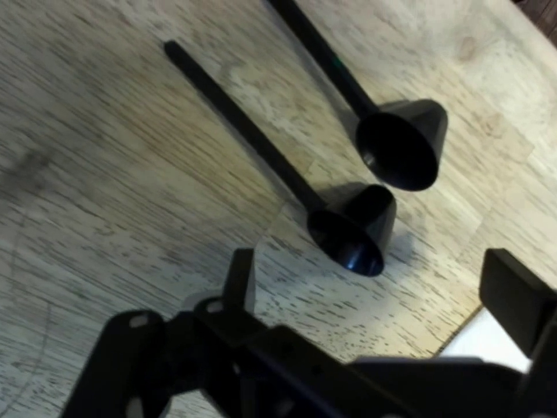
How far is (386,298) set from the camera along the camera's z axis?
187mm

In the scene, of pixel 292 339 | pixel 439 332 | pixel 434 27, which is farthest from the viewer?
pixel 439 332

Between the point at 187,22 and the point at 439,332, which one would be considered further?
the point at 439,332

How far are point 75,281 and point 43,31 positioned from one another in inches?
3.48

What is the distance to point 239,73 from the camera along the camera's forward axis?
161 mm

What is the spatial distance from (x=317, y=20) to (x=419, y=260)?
11.0 cm

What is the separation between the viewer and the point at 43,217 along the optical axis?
15.5cm

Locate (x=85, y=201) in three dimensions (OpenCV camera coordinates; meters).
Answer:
(-0.070, -0.003, 0.157)

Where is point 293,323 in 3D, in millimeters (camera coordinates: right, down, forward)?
(7, 49, 180)

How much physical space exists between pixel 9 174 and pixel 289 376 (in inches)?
4.97

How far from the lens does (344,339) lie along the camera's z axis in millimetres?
186

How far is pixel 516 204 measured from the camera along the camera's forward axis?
19.4 centimetres

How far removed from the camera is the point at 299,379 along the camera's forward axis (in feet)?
0.268

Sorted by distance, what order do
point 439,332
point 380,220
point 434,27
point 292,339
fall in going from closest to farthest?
point 292,339, point 380,220, point 434,27, point 439,332

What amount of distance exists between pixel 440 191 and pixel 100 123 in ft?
0.460

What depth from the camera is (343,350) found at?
0.186 metres

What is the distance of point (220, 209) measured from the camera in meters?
0.167

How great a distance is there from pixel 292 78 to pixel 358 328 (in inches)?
4.31

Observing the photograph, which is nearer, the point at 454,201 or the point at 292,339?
the point at 292,339

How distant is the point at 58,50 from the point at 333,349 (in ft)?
0.516

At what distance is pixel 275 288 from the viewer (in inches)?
6.93

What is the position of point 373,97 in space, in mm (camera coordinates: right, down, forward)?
(39, -45, 173)
